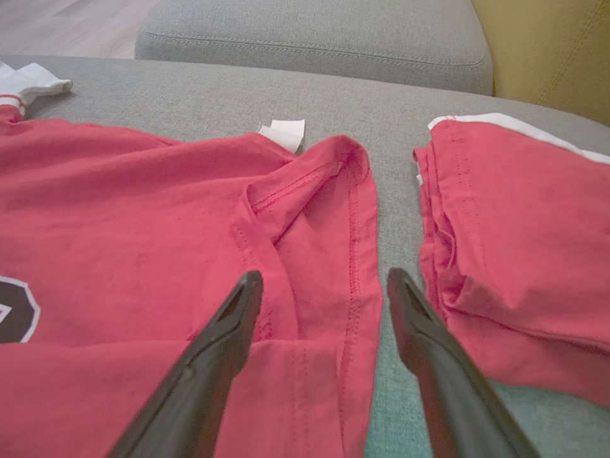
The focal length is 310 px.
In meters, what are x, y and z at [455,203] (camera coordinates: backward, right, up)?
(-0.169, 0.082, 0.014)

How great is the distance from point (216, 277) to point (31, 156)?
5.74 inches

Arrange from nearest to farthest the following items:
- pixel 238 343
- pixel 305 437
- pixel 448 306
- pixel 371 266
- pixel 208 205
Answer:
pixel 238 343 < pixel 305 437 < pixel 448 306 < pixel 371 266 < pixel 208 205

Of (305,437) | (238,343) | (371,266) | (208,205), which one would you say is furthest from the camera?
(208,205)

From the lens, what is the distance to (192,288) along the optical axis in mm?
154

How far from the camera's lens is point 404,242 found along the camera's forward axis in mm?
175

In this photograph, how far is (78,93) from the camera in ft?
0.884

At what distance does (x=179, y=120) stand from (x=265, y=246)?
14.3cm

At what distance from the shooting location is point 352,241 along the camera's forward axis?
173 mm

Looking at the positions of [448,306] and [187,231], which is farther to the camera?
[187,231]

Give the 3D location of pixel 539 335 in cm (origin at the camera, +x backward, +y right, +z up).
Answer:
(-12.3, 9.9, -4.5)

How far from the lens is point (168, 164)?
0.628ft

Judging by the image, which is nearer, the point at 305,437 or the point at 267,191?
the point at 305,437

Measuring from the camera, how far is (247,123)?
242 millimetres

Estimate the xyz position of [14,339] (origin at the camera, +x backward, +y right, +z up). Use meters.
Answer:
(-0.140, -0.132, -0.050)

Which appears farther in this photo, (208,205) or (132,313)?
(208,205)

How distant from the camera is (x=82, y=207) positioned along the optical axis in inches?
7.26

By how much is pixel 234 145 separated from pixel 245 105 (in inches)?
3.09

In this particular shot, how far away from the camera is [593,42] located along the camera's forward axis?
33.1 cm

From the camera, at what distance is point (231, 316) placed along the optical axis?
85 millimetres

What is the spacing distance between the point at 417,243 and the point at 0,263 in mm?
222

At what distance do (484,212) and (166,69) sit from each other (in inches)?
12.26

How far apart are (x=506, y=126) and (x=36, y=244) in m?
0.283
